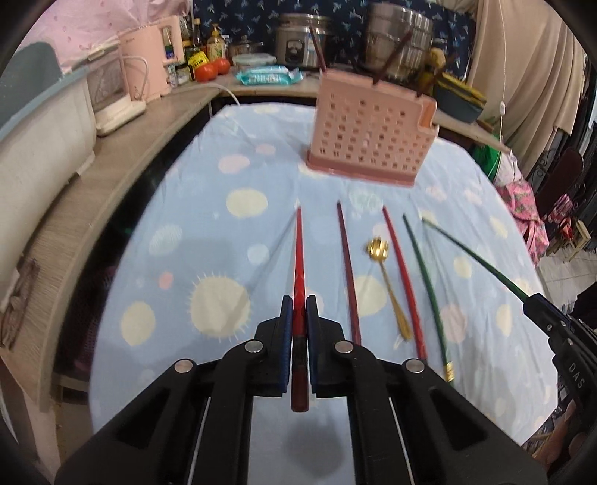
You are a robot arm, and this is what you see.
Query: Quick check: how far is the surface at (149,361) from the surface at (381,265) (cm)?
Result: The 3D distance between the surface at (149,361) and the surface at (381,265) comes to 26.5 centimetres.
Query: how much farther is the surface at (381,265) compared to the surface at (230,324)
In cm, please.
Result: The front-to-back separation from the surface at (230,324) back to the surface at (381,265) is 5.3 centimetres.
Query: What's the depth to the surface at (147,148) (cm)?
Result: In camera coordinates, the surface at (147,148) has a depth of 28.7 centimetres.
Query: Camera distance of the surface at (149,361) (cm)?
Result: The surface at (149,361) sits 16.1 centimetres from the camera.
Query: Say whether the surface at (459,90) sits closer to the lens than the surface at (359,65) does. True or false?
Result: True
